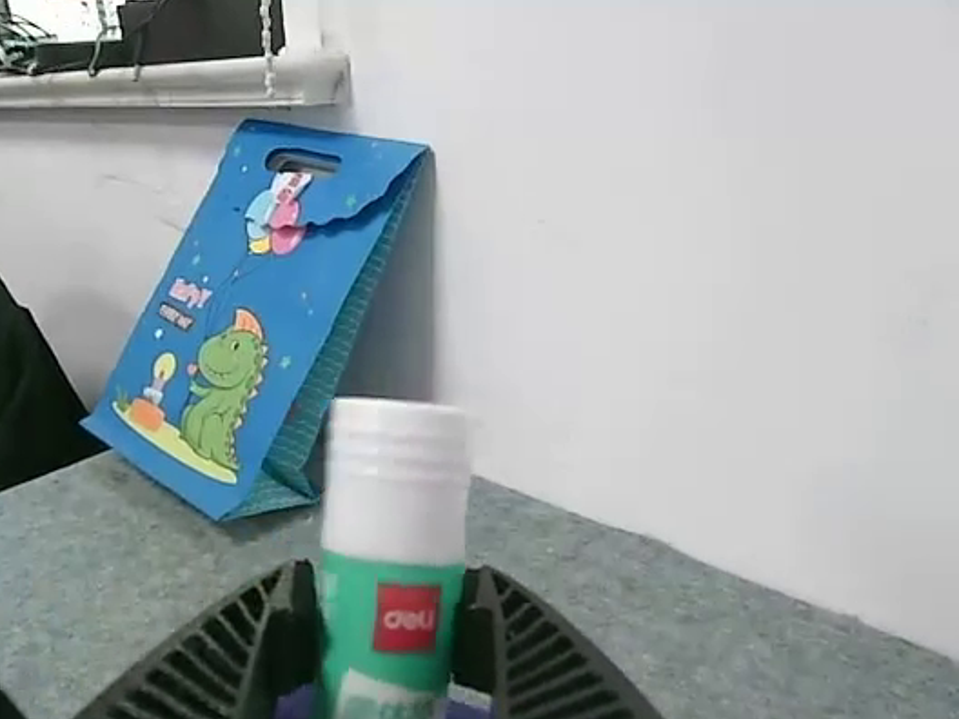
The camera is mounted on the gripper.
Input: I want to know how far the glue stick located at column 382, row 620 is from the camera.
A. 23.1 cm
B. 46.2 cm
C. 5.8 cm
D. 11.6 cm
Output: D. 11.6 cm
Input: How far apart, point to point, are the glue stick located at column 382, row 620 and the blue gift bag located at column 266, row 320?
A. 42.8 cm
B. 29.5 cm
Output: A. 42.8 cm
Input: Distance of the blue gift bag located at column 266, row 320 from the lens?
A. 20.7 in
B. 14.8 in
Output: A. 20.7 in
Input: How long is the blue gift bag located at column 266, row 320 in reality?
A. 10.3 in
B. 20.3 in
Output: A. 10.3 in
